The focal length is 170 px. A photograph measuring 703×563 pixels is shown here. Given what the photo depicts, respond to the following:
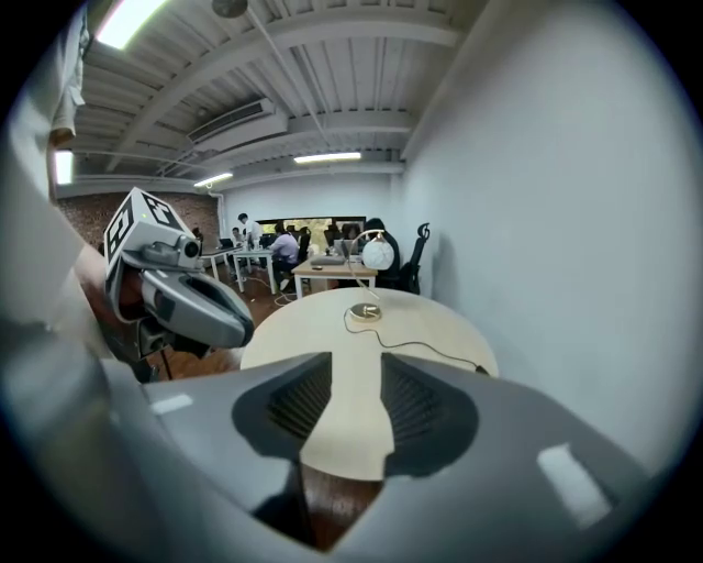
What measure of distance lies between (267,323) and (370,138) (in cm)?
381.9

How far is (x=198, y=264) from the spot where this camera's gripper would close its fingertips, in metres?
0.197

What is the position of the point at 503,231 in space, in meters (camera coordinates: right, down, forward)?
(0.896, -0.260, 0.763)

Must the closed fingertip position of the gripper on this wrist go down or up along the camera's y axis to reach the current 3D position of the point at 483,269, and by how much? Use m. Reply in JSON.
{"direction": "up", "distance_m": 0.091}

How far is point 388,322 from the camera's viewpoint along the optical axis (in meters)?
0.709

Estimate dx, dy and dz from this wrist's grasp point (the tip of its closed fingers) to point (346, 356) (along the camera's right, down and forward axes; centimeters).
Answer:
(-1.2, 21.6, 41.0)

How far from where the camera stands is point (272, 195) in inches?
156.97

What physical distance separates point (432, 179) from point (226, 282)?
4281 millimetres

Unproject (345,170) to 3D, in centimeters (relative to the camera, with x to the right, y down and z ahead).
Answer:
(-15.3, -236.0, 338.9)

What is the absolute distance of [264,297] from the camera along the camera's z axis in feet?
8.364

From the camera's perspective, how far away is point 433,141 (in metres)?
1.609

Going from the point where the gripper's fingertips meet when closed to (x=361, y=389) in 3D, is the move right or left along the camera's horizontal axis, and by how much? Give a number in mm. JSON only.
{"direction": "right", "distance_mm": 33}

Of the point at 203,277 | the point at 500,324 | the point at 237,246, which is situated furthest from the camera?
the point at 237,246

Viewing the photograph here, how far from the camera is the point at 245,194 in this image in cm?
402.1

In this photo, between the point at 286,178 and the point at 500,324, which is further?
the point at 286,178

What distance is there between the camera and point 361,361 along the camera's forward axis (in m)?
0.497

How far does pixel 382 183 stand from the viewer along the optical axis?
3.715 meters

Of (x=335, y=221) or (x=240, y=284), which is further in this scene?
(x=335, y=221)

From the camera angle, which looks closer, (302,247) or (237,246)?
(302,247)

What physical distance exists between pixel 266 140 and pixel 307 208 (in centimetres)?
202.1

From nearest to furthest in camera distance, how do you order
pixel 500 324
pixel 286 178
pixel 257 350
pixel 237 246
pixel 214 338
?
pixel 214 338 < pixel 257 350 < pixel 500 324 < pixel 237 246 < pixel 286 178

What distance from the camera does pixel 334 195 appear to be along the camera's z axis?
3.911 m

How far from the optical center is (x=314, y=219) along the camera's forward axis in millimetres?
4151

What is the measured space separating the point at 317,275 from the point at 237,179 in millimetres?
4187

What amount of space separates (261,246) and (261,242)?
0.469ft

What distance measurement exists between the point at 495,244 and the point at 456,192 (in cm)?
71.8

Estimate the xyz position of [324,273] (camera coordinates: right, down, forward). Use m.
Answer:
(-0.241, -0.020, 1.432)
